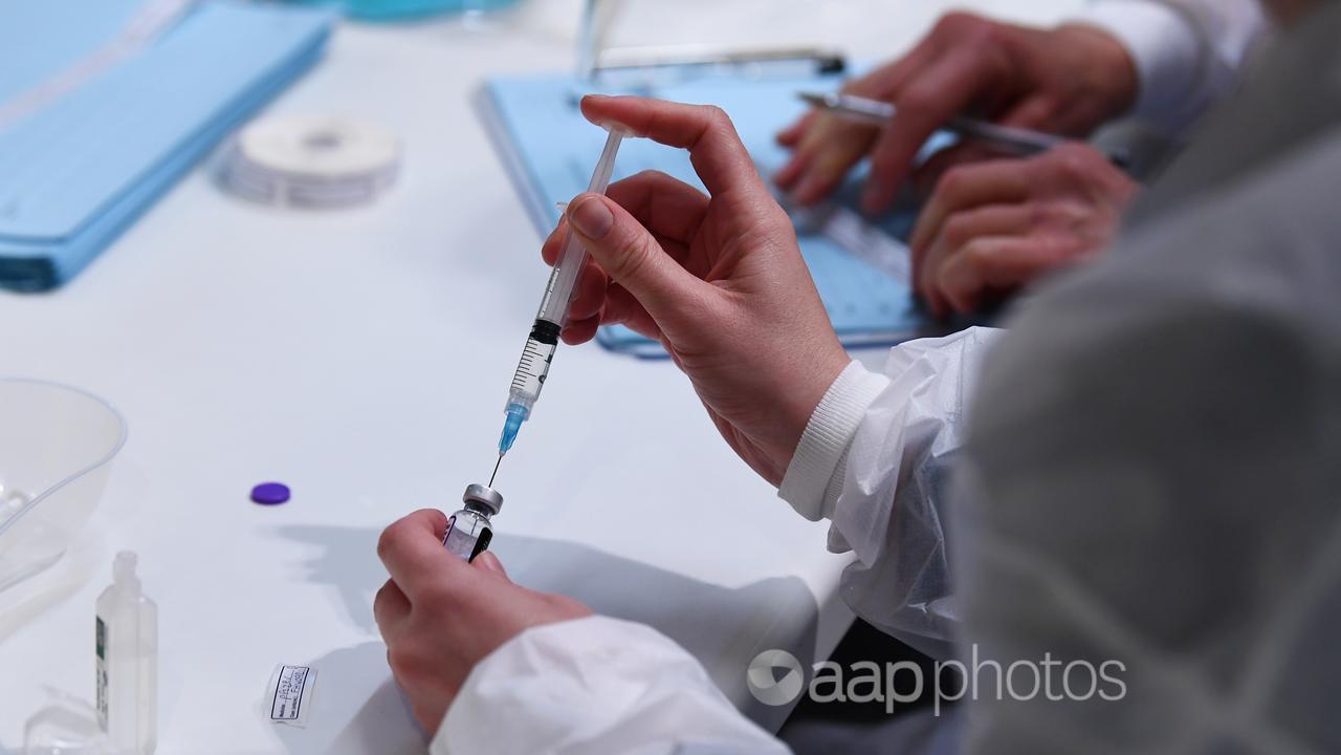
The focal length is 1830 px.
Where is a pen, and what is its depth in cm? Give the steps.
Pixel: (953, 124)
Edges: (800, 96), (1125, 158)
Size in pixels = √((1125 − 800)² + (158 − 96)²) = 331 px
Real size ≈ 16.2 cm
Distance from the camera = focal length × real size ÷ size in pixels = 1830 × 16.2 ÷ 331 = 89.6 cm
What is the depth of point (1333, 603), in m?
0.429
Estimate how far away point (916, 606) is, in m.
0.638
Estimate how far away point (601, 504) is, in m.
0.671
